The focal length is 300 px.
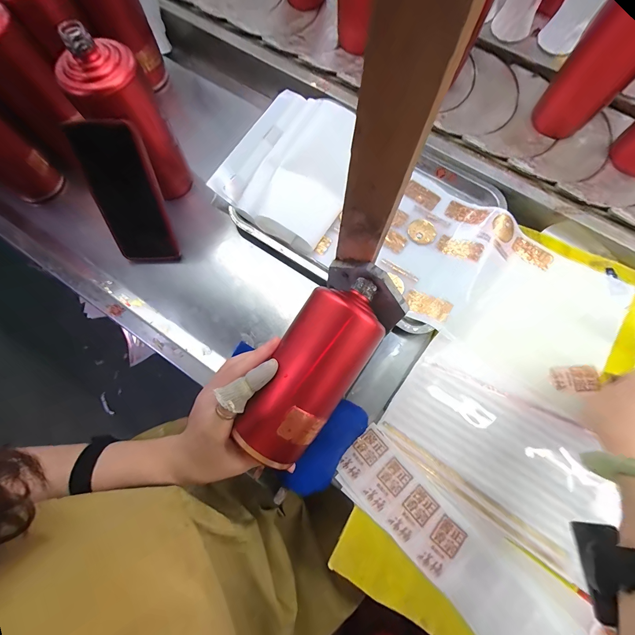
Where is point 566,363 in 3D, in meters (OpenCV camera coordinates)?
(0.322, 0.060, 0.385)

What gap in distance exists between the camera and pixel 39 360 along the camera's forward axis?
3.527 ft

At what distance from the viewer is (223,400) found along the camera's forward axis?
26.1 cm

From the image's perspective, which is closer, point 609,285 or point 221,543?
point 221,543

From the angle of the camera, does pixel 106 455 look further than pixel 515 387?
No

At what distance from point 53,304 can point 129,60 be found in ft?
3.210

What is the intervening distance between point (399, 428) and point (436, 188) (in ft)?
1.162

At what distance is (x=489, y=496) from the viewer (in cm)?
34.9

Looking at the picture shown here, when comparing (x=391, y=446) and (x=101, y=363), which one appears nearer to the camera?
(x=391, y=446)

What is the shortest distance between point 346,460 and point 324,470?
44 millimetres

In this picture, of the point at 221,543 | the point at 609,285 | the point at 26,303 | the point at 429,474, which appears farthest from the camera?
the point at 26,303

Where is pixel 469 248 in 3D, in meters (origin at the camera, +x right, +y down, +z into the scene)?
(0.215, -0.098, 0.421)

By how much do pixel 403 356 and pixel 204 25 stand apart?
682 mm

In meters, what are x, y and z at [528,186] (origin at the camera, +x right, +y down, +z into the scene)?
(0.300, -0.186, 0.423)

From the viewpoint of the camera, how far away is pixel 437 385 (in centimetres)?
38.0

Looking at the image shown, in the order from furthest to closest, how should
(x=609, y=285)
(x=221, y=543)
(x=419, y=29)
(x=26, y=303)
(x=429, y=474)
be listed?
(x=26, y=303)
(x=609, y=285)
(x=429, y=474)
(x=221, y=543)
(x=419, y=29)

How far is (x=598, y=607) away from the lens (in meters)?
0.241

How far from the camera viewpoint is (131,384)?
1044mm

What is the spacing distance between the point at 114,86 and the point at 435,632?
0.652 metres

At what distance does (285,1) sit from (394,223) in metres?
0.486

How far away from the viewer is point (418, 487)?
346 millimetres

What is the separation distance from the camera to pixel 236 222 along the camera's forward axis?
0.426 m

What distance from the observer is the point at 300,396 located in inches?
11.09
